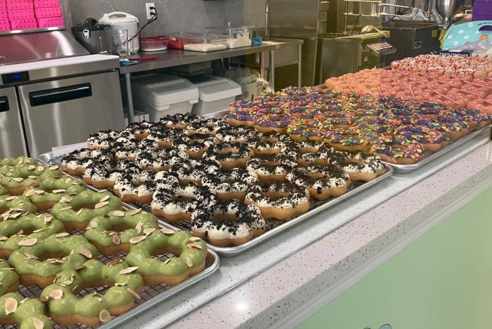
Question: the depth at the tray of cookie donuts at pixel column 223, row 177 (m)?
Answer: 1.42 m.

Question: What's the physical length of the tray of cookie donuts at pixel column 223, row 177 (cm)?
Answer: 73 cm.

